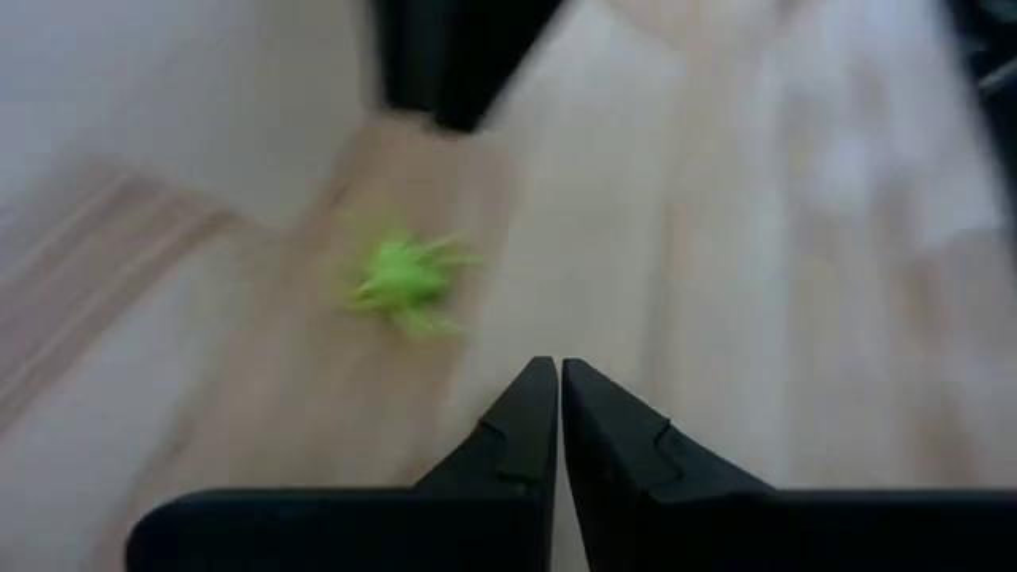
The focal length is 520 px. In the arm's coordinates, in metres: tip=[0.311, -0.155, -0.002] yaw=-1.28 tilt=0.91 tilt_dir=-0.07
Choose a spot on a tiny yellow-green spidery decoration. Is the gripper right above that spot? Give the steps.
Tiny yellow-green spidery decoration: at (404, 278)
Going straight down, the gripper lands at: (545, 389)
Gap right in the image ≈ -0.034 m
Gap up in the image ≈ 0.020 m
Image right, in the arm's axes = (cos(yaw), sin(yaw)) = (cos(-1.28), sin(-1.28)) = (0.287, -0.958)
Image up, in the arm's axes = (-sin(yaw), cos(yaw)) = (0.958, 0.287)
Move = gap right · image right + gap up · image up = -0.034 · (0.287, -0.958) + 0.020 · (0.958, 0.287) = (0.009, 0.038) m
Goal = tip + move = (0.311, -0.155) + (0.009, 0.038) = (0.320, -0.117) m
Distance to move = √(0.009² + 0.038²) = 0.039 m
Lined up (within 0.02 m)? 0.039 ≥ 0.02, so no
